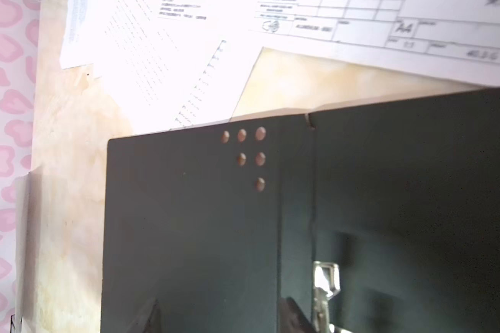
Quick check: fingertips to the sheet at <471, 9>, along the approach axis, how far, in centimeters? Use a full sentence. The approach-axis offset between the TCP and the sheet at <471, 9> is 5.5 cm.
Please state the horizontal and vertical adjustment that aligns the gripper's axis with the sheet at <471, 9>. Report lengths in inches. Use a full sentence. In the gripper frame, pointing the fingers straight at the sheet at <471, 9> calls for a shift of 4.0 in to the right and 3.7 in up.
